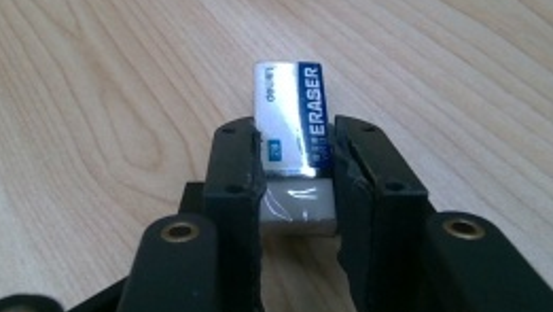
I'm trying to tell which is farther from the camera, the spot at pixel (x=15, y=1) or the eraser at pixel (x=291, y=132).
spot at pixel (x=15, y=1)
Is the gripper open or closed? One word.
Closed
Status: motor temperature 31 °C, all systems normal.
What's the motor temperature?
The motor temperature is 31 °C.
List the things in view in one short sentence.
I can see a black gripper, an eraser in a blue and white wrapper, and a wood-grain surface.
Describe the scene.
A black two-fingered gripper reaches in from the bottom of the photo, with an eraser between its fingers. The eraser has a blue and white sleeve with printed lettering, and its near end is bare. Below is a light surface with a wood-grain pattern.
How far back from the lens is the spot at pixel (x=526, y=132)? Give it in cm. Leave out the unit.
12.2
